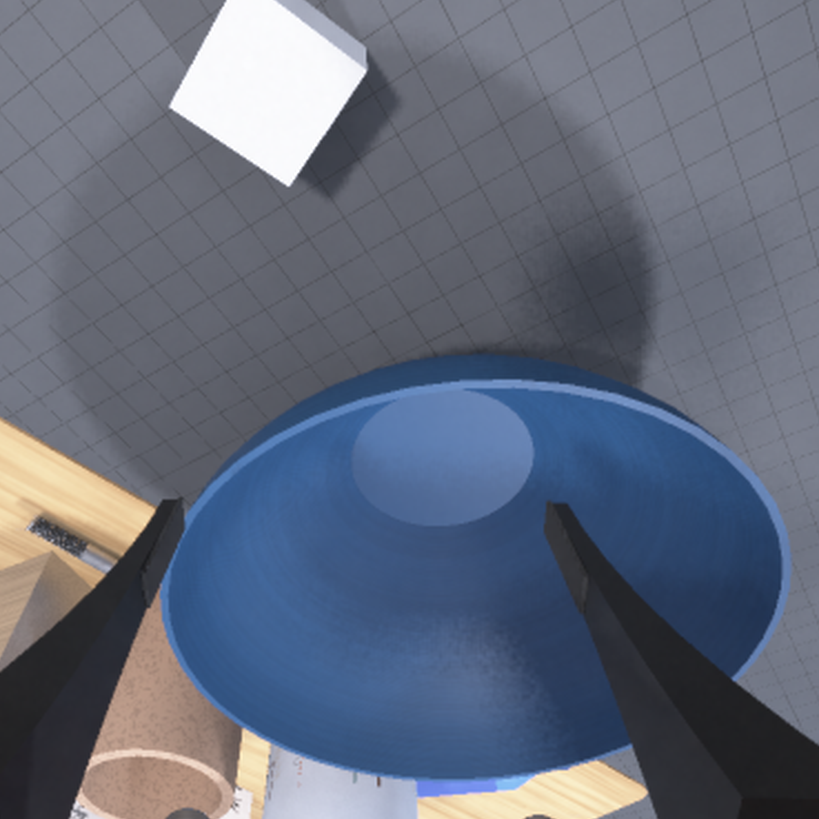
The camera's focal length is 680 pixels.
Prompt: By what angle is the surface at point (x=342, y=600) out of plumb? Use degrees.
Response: 42

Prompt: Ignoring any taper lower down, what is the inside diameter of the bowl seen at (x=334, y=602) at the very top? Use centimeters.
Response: 19

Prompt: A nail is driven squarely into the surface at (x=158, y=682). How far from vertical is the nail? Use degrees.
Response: 87

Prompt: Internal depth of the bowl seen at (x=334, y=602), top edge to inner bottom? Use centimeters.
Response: 8

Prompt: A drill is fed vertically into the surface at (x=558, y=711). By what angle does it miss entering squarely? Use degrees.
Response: 66

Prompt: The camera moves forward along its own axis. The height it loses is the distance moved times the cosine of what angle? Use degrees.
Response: 38

